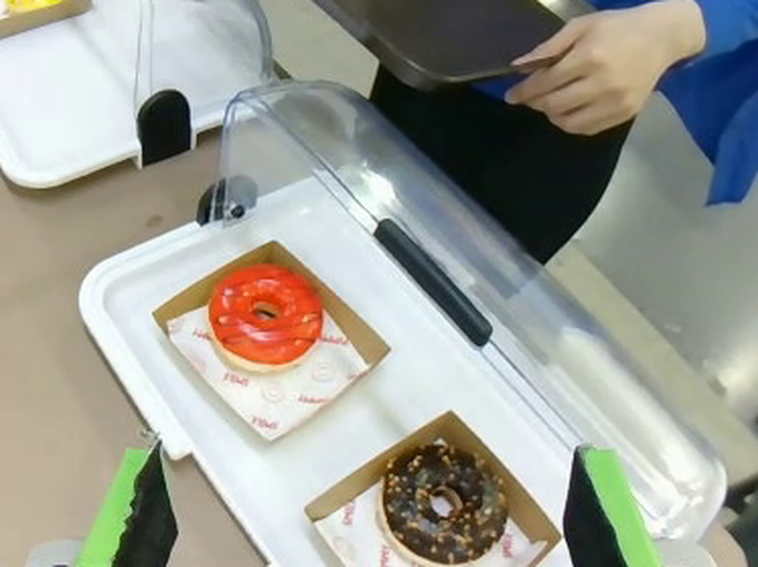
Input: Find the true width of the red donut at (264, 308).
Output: about 8.8 centimetres
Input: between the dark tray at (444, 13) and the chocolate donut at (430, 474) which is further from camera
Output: the dark tray
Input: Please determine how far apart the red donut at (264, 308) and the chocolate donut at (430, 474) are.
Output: about 18.1 centimetres
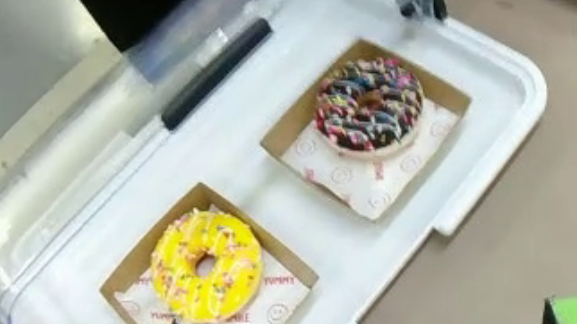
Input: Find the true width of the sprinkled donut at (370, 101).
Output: about 9.0 centimetres
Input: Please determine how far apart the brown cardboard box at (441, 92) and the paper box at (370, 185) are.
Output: about 10.6 centimetres
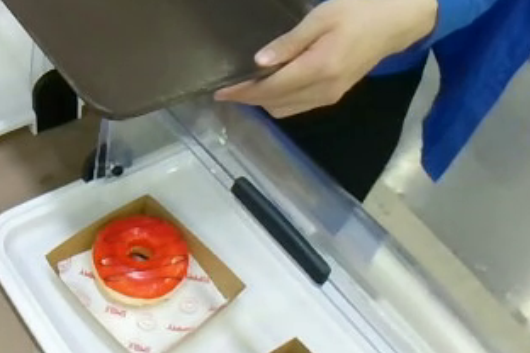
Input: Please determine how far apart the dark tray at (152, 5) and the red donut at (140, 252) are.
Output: about 22.8 centimetres
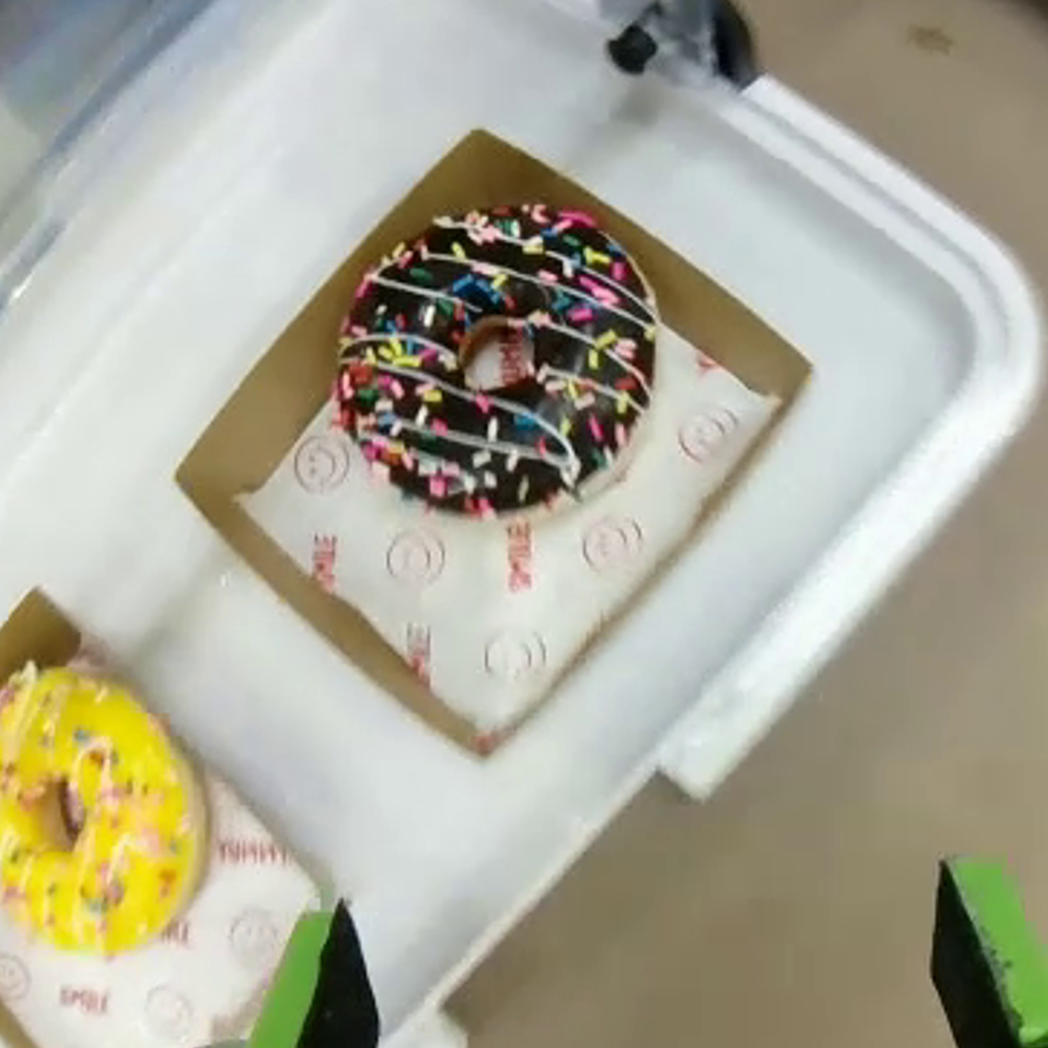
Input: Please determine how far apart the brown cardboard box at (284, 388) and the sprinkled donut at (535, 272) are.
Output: about 8.8 centimetres
